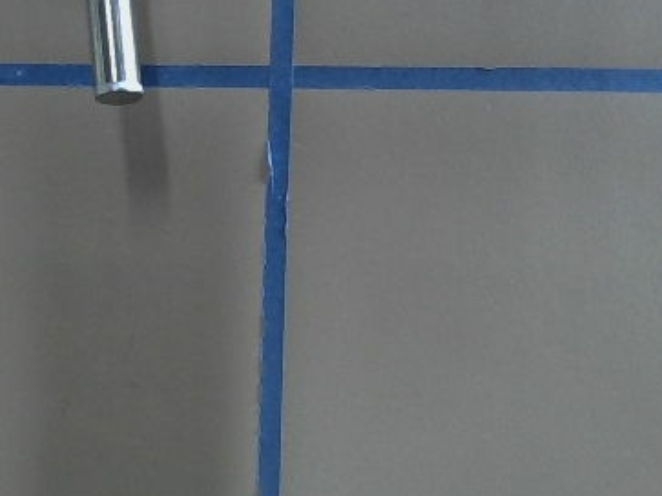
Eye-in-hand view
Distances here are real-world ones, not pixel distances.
The Euclidean distance from pixel (527, 243) to pixel (2, 341) measures 237 mm.
Relative to the camera, pixel (219, 438) sits at a depth of 372 mm.
The distance between the lens and pixel (591, 50) is 367 mm.
Pixel (444, 139) lies at roughly 368 mm from the camera.
The distance between the lens and pixel (496, 493) is 370 mm.
A straight line from pixel (591, 50) to pixel (496, 493) would be 194 mm long.
